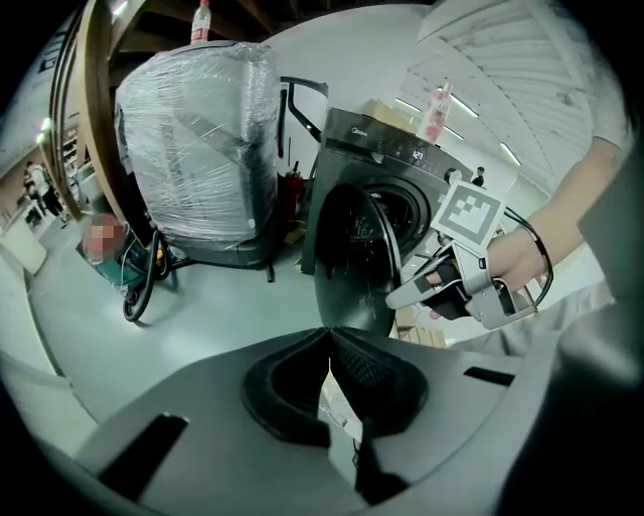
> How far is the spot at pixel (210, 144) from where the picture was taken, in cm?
Estimated at 38.7cm.
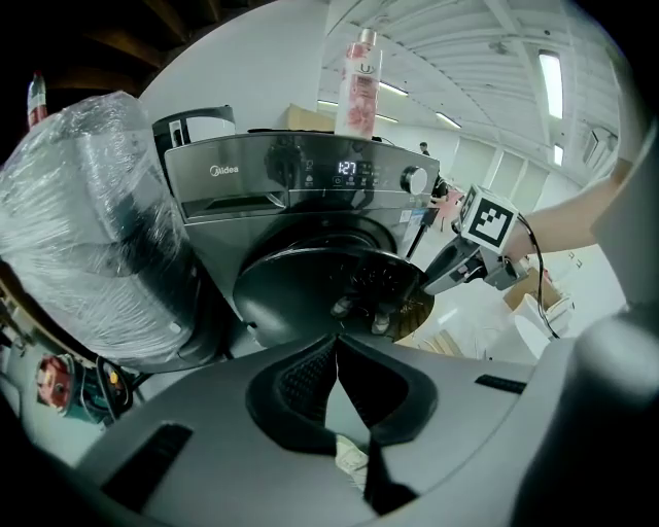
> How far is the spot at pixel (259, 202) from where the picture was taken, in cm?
Estimated at 24.6cm.
